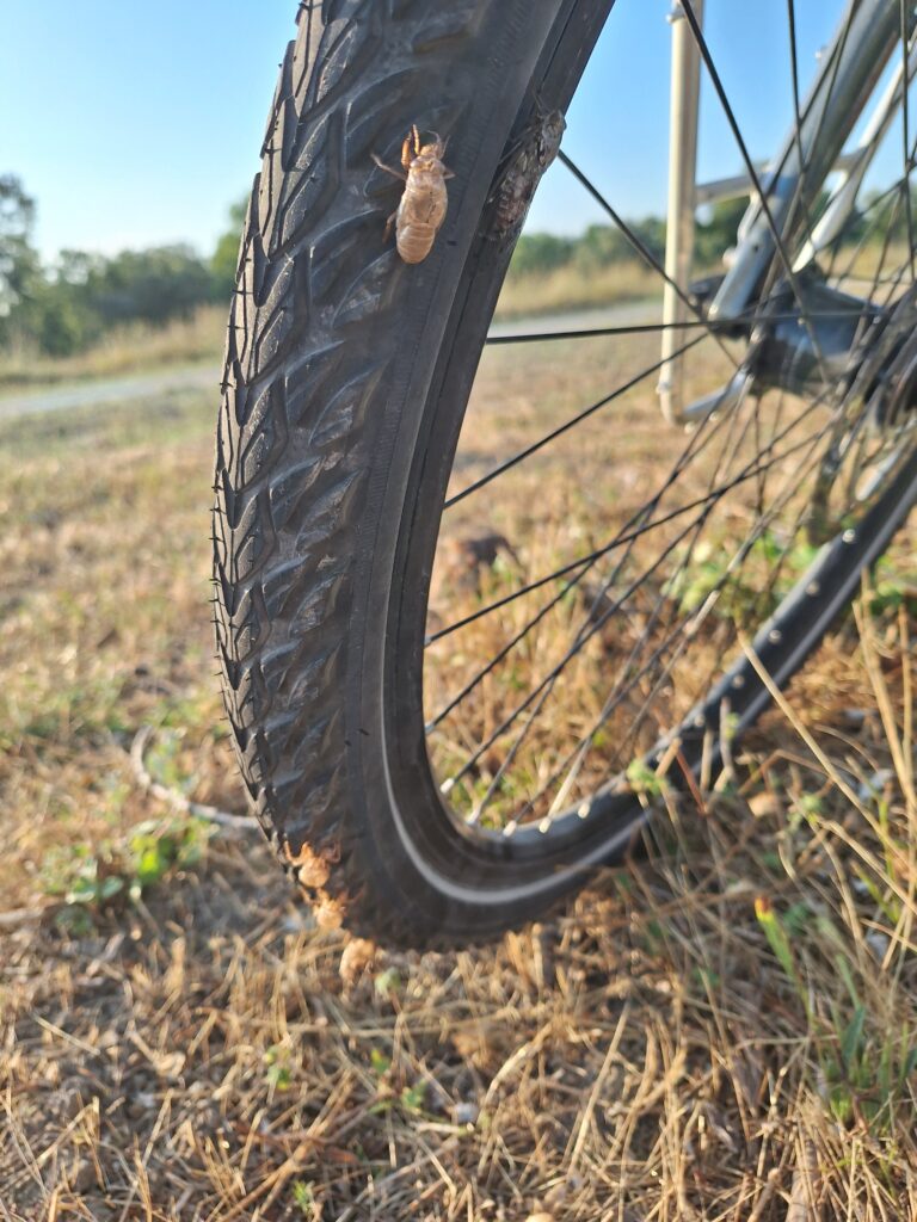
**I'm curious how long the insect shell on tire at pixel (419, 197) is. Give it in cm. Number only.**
2.7

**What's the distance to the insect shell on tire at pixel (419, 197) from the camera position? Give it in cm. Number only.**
20.1

